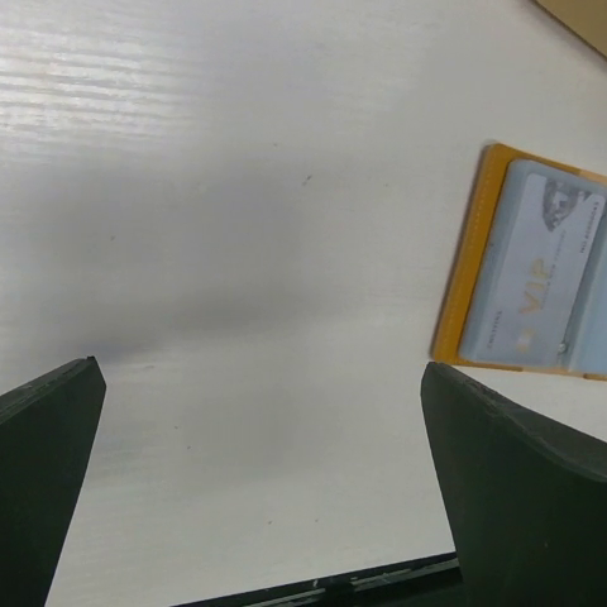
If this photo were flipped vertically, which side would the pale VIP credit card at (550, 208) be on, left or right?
right
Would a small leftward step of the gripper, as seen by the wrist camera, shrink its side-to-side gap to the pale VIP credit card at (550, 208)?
no
